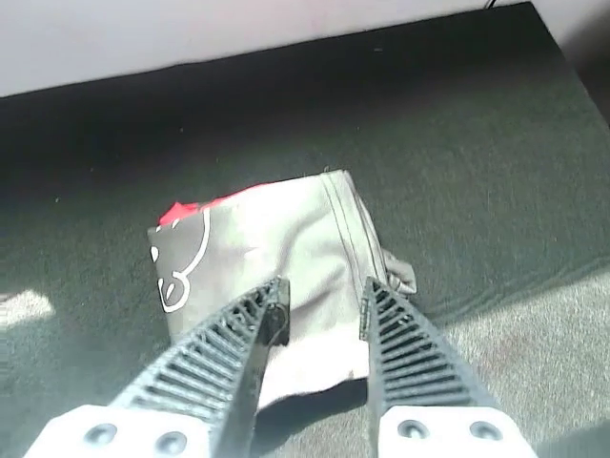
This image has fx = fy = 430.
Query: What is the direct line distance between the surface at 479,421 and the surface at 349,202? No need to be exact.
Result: In the real scene, the surface at 479,421 and the surface at 349,202 are separated by 10 inches, point to point.
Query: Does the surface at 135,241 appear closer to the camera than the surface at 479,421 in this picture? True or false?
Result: false
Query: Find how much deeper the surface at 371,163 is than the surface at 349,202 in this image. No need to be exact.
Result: Depth-wise, the surface at 371,163 exceeds the surface at 349,202 by 3 inches.
